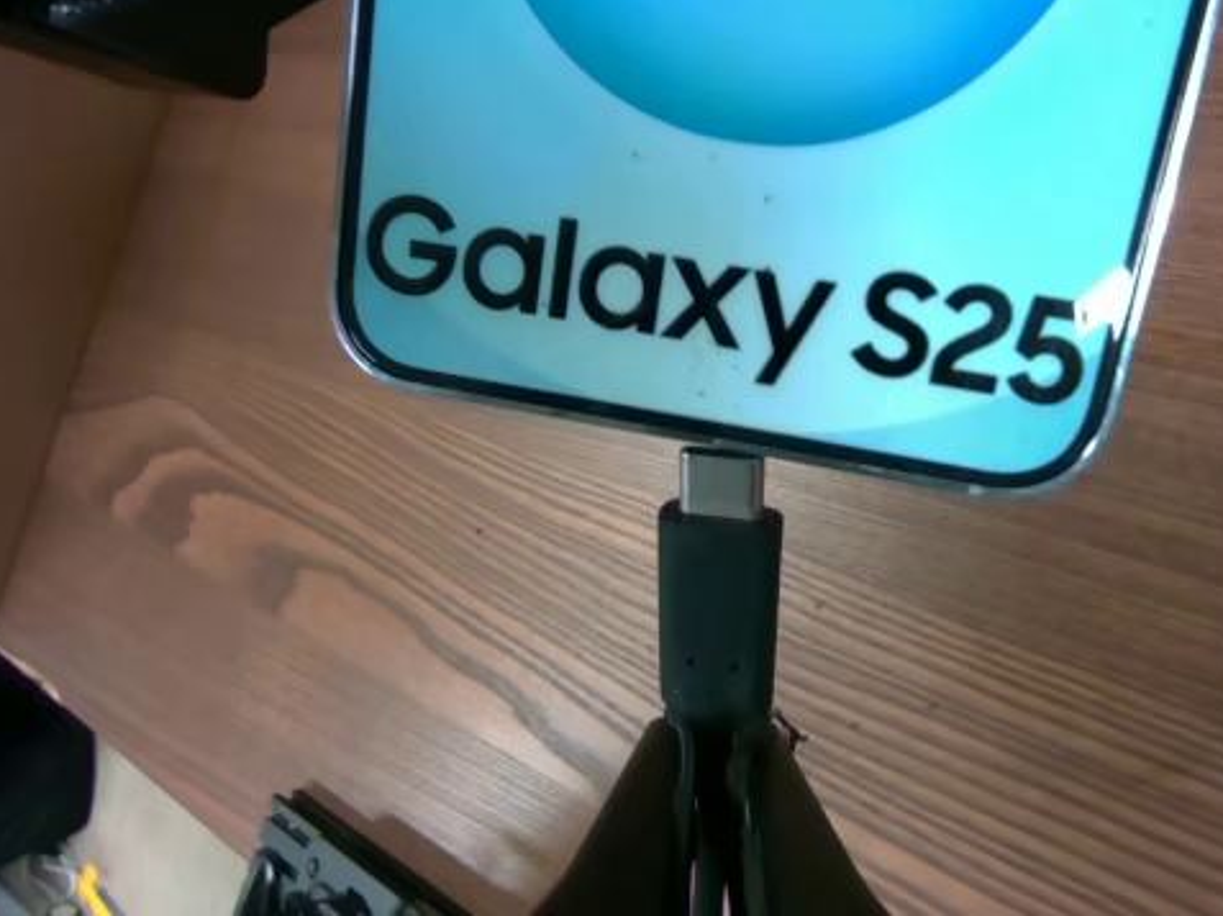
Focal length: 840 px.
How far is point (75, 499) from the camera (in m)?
0.652
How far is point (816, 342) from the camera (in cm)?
7.2
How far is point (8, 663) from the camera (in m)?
0.659
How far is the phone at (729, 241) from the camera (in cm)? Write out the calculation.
Physical span ≈ 7.1 cm
Edge pixels: (339, 241), (1162, 241)
Span in pixels = 1162 - 339 = 823 px
Depth = focal length * physical span / span in pixels = 840 * 7.1 / 823 = 7.2 cm
